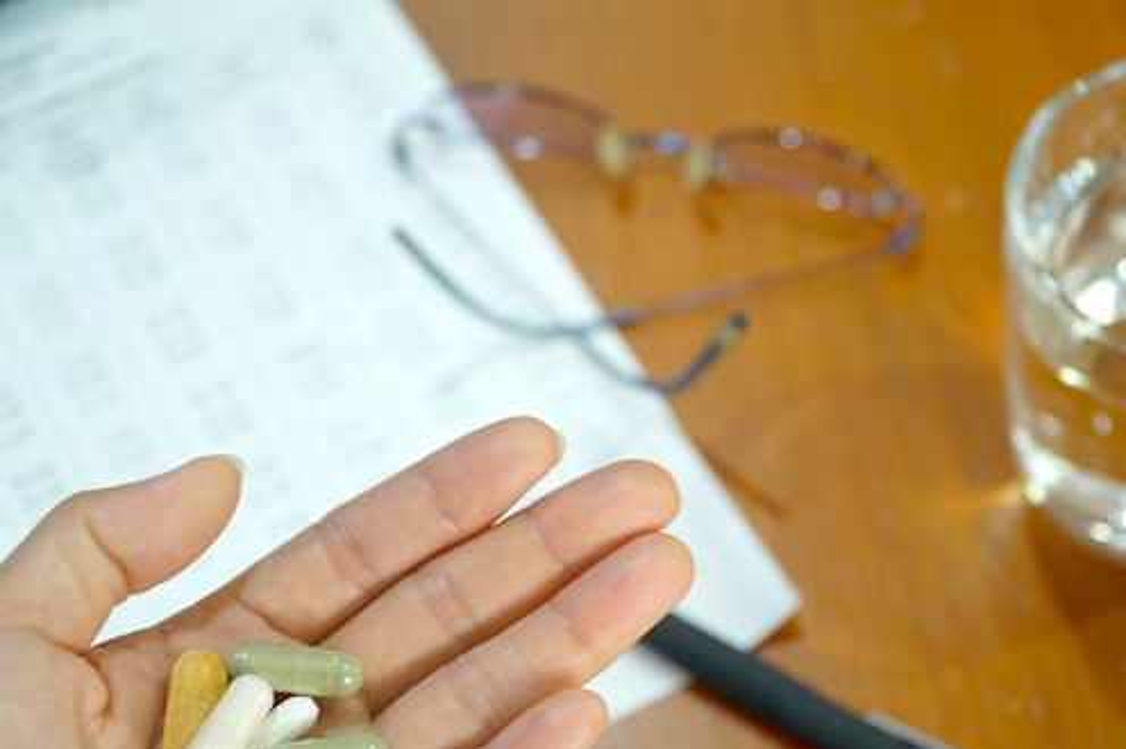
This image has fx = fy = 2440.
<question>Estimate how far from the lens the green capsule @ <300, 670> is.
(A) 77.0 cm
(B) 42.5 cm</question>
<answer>B</answer>
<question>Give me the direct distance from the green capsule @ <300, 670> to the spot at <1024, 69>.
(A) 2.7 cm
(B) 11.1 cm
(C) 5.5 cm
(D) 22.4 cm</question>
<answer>D</answer>
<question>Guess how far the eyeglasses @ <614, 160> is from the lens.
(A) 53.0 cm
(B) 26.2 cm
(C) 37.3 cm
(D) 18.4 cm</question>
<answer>A</answer>
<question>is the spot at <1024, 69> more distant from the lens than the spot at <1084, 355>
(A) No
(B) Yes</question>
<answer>B</answer>
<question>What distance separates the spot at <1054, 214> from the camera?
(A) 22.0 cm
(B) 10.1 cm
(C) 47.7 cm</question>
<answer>C</answer>
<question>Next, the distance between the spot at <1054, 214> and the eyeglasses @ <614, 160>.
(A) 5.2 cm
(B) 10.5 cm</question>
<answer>B</answer>
